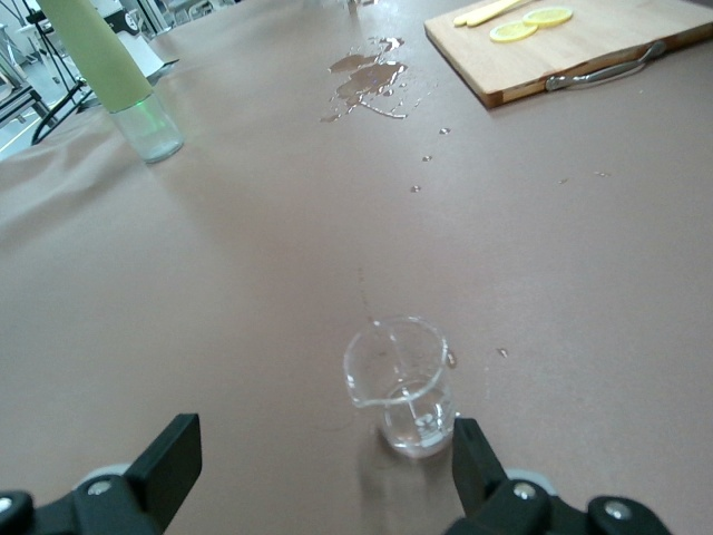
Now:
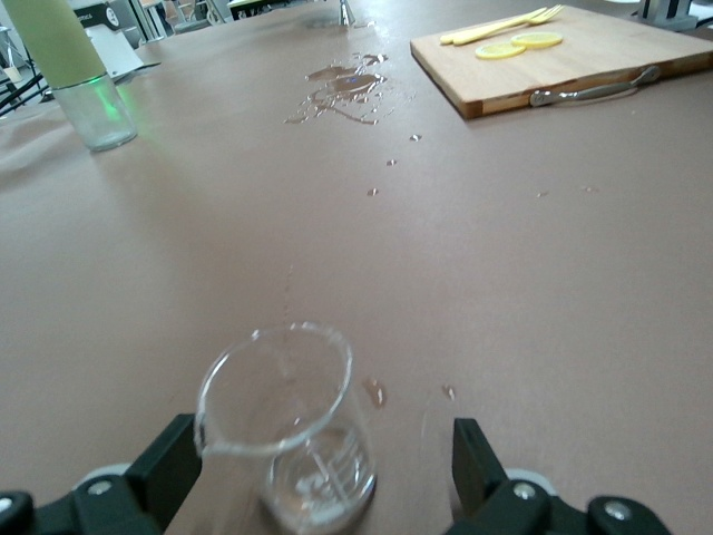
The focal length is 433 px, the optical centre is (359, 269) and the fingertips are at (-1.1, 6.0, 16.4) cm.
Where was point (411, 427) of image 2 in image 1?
[479, 379]
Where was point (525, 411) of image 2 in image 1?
[560, 362]
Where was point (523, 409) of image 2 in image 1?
[558, 361]
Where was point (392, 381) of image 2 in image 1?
[459, 347]
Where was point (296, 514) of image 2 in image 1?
[410, 442]
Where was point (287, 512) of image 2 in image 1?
[403, 441]
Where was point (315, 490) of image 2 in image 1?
[427, 424]
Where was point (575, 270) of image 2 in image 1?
[594, 249]
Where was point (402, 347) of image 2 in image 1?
[462, 321]
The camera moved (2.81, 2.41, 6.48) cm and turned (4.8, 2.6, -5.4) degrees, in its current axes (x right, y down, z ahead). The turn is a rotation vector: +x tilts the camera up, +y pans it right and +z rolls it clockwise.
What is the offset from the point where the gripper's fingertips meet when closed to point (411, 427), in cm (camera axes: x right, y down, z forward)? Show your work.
In image 1: (479, 379)
Lens distortion: small
Without the rotation = (479, 379) rotated by (-4.8, -2.6, 5.4) degrees = (448, 427)
Parallax in x = 448 - 411 = 37 px
Pixels from centre = 448 - 359 = 89 px
Depth = (focal length × move right - pixels from centre × move ahead) / parallax = (433 × 2.81 - 89 × 6.48) / 37 = (1216.73 - 576.72) / 37 = 640.01 / 37 = 17.3 cm
Right of the camera = (x - centre x) × depth / focal length = (411 - 359) × 17.3 / 433 = 2.1 cm
Down from the camera = (y - centre y) × depth / focal length = (427 - 269) × 17.3 / 433 = 6.3 cm
From the fingertips = (right, down, depth) - fingertips = (2.1, 6.3, 17.3) - (-1.1, 6.0, 16.4) = (3.2, 0.3, 0.9) cm
Between the fingers? maybe
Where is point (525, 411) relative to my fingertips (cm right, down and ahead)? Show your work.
In image 1: (560, 362)
Lens distortion: small
Without the rotation = (560, 362) rotated by (-4.8, -2.6, 5.4) degrees = (530, 416)
Parallax in x = 530 - 525 = 5 px, too small to triangulate
Estimated depth ≈ 16.8 cm
Right of the camera = (x - centre x) × depth / focal length = (525 - 359) × 16.8 / 433 = 6.4 cm
Down from the camera = (y - centre y) × depth / focal length = (411 - 269) × 16.8 / 433 = 5.5 cm
From the fingertips = (right, down, depth) - fingertips = (6.4, 5.5, 16.8) - (-1.1, 6.0, 16.4) = (7.5, -0.5, 0.4) cm
Between the fingers? no
